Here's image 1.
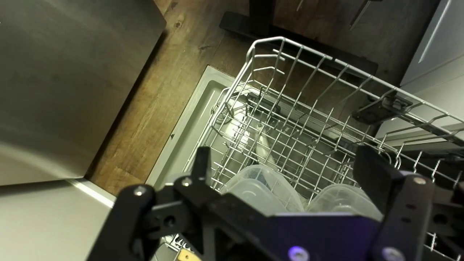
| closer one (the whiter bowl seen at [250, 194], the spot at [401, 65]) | The whiter bowl seen at [250, 194] |
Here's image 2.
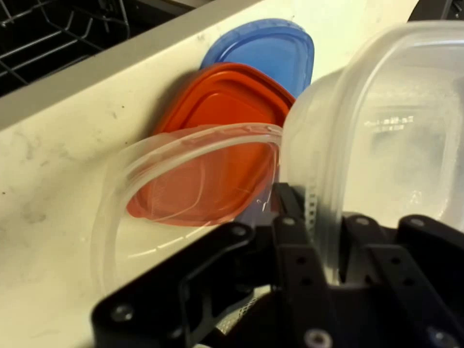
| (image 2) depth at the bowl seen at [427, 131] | 210 mm |
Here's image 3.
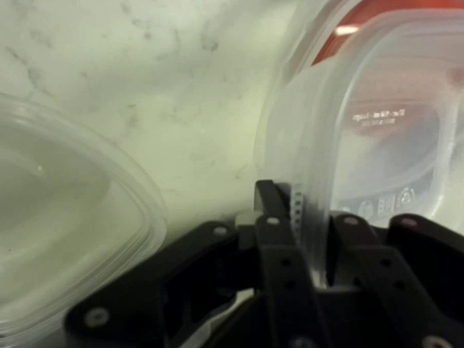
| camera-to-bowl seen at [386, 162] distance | 219 mm |
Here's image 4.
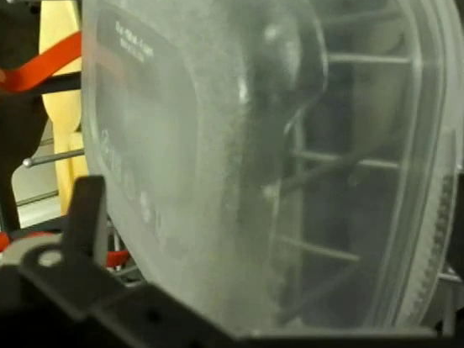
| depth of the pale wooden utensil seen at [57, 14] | 374 mm |
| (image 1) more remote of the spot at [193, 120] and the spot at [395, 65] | The spot at [395, 65] |
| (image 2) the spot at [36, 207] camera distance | 250 mm |
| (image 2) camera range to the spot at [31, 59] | 478 mm |
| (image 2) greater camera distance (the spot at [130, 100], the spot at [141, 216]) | The spot at [141, 216] |
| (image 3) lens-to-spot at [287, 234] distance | 123 mm |
